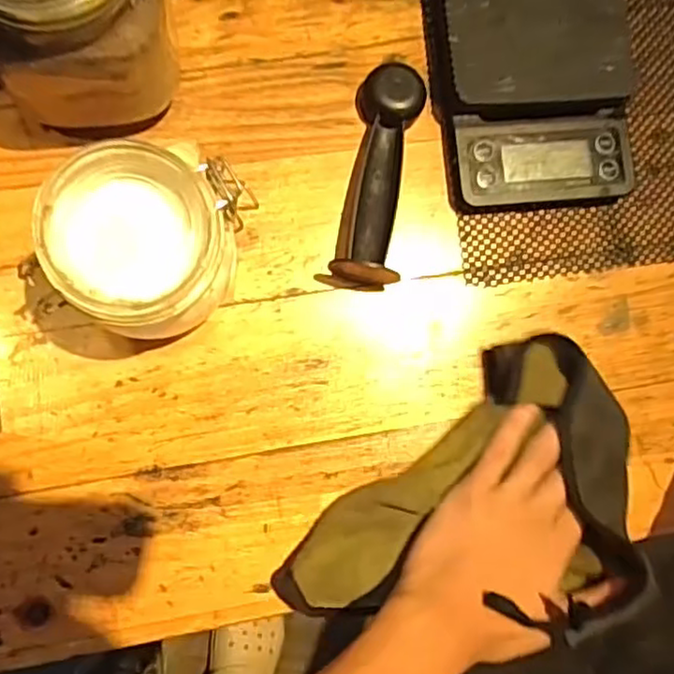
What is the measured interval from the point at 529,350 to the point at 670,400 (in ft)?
0.40

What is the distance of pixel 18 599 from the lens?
420mm

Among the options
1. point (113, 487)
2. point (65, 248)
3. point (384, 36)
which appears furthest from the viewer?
point (384, 36)

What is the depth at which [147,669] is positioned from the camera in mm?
998

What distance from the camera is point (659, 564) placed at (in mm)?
1299

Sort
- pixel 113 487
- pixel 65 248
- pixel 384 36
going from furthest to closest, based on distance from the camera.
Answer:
pixel 384 36, pixel 113 487, pixel 65 248

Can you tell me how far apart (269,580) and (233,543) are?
3.4cm

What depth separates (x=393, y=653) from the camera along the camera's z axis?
0.37 m

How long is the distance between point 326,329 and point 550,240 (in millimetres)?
175

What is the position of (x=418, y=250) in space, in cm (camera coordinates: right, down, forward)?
(5.7, -6.0, 46.8)

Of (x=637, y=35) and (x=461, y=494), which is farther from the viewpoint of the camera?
(x=637, y=35)

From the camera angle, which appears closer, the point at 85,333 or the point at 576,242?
the point at 85,333

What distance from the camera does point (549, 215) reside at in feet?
1.58

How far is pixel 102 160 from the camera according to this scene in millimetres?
350

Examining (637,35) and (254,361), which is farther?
(637,35)

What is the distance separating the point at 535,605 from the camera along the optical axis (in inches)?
16.16

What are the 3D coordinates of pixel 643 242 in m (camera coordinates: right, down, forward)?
(0.223, -0.068, 0.488)

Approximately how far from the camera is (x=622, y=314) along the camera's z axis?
1.588ft

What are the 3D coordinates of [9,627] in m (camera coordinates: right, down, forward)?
(-0.204, 0.182, 0.419)

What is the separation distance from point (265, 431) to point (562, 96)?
306 mm

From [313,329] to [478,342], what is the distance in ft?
0.38

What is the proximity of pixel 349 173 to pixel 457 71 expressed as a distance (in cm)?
9.7

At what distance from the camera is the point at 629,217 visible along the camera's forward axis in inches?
19.24
